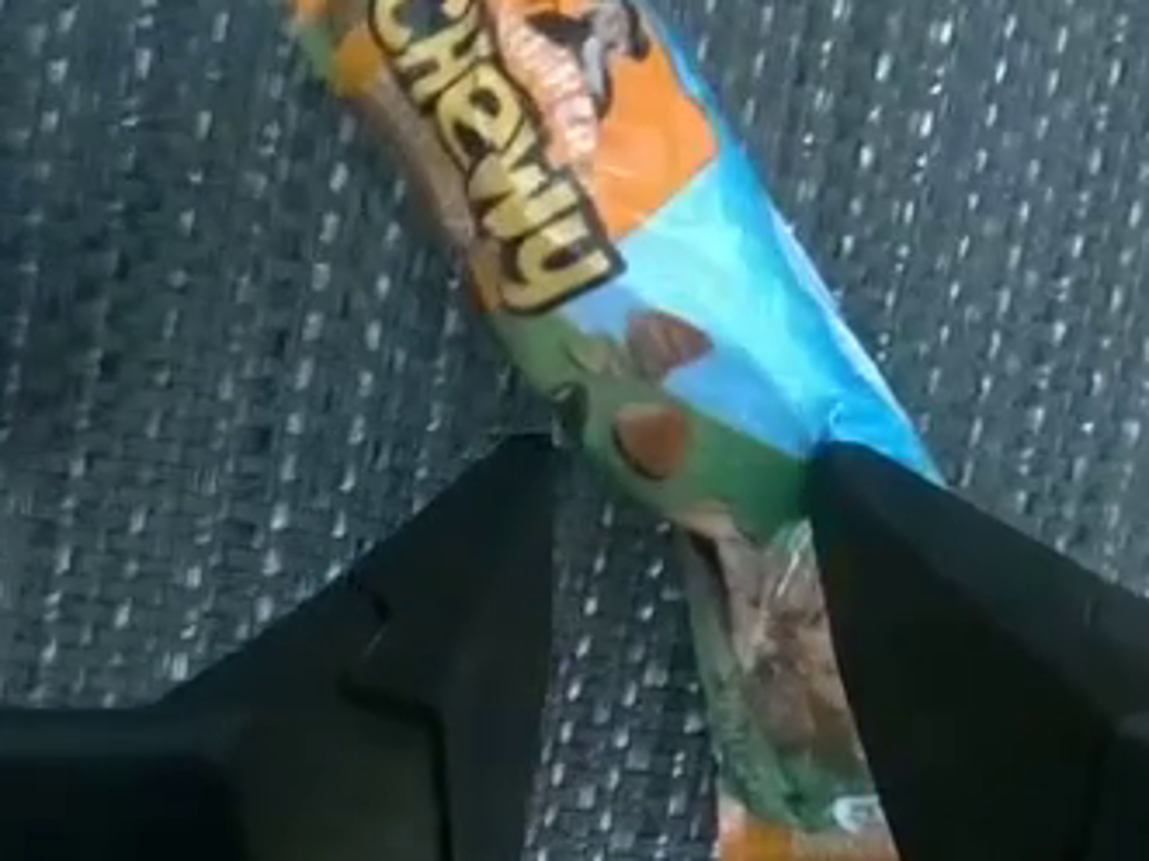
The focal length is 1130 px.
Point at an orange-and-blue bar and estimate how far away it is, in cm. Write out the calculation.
Position in the image: (574, 296)
Edge pixels: (518, 369), (790, 229)
Size in pixels = sqrt((790 - 518)**2 + (369 - 229)**2) = 306 px
Actual size ~ 3.0 cm
Depth = focal length * actual size / size in pixels = 1130 * 3.0 / 306 = 11.1 cm
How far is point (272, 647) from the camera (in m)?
0.065
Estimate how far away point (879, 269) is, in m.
0.131
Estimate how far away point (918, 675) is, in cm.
8.2
